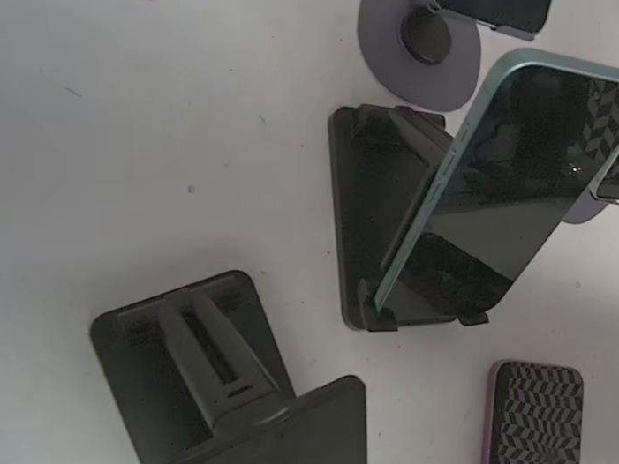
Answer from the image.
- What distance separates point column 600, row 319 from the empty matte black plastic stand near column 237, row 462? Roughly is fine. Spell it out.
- twenty-nine centimetres
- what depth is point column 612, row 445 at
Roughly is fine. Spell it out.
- thirty-six centimetres
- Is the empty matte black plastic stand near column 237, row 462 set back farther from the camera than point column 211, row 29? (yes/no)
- no
